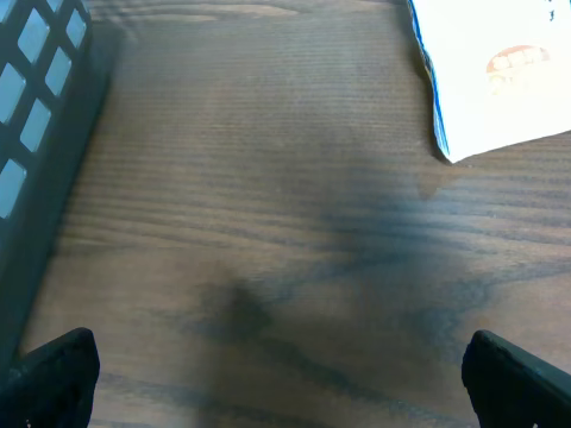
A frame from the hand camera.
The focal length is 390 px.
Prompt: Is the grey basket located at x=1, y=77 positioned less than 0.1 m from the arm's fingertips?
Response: no

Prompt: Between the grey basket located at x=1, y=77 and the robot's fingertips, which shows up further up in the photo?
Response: the grey basket located at x=1, y=77

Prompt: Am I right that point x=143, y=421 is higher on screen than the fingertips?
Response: no

